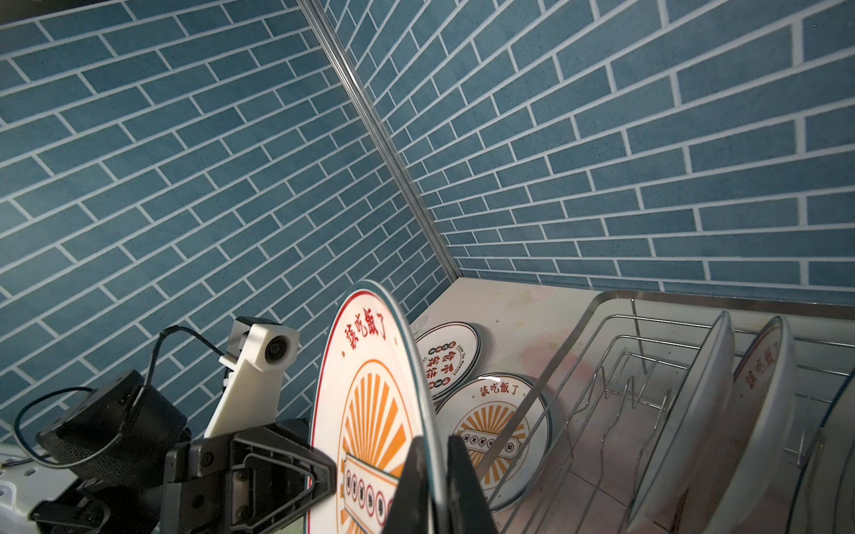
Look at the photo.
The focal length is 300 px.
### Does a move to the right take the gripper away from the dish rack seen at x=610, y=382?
no

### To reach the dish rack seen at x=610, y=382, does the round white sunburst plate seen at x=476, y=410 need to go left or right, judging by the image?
right

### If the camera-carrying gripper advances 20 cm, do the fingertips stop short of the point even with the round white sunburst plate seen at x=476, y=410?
yes

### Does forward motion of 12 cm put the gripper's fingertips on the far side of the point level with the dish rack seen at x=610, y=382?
no

